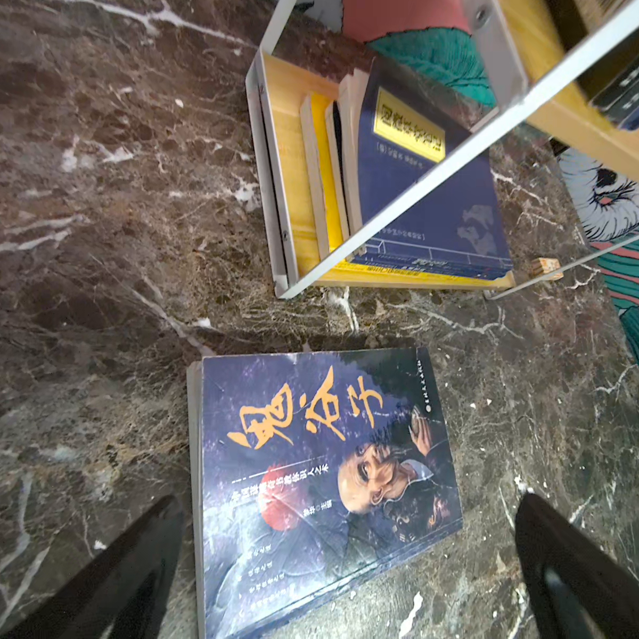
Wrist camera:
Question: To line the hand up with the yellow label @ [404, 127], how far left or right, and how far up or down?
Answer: Right: 5.1 centimetres, up: 8.0 centimetres

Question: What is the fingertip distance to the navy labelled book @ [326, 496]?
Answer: 16.5 centimetres

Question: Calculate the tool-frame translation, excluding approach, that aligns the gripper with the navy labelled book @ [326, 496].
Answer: Left: 1.1 centimetres, down: 12.8 centimetres

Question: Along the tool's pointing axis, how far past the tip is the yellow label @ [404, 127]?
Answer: 25.9 centimetres

